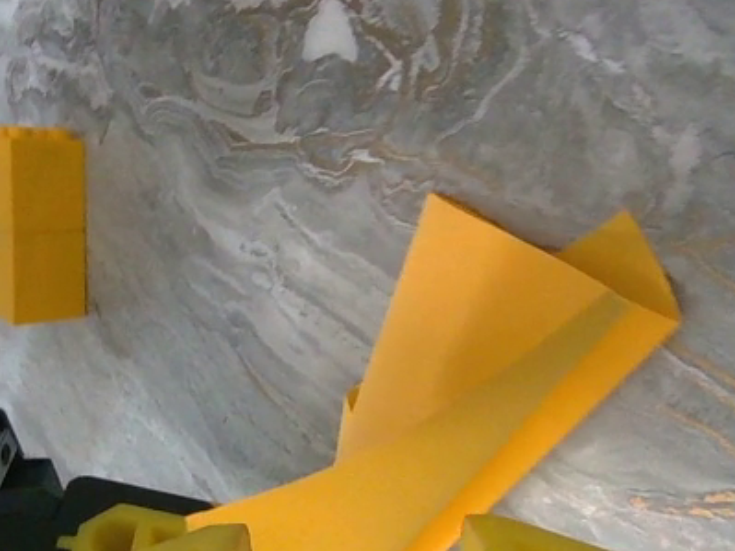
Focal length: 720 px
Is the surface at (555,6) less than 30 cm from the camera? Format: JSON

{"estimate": true}

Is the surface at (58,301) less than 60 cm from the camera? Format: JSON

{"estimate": true}

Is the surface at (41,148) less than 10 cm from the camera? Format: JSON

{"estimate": false}

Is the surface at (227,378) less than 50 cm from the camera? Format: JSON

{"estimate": true}

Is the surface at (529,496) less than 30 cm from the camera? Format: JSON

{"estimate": true}

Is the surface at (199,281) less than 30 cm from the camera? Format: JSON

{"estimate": true}

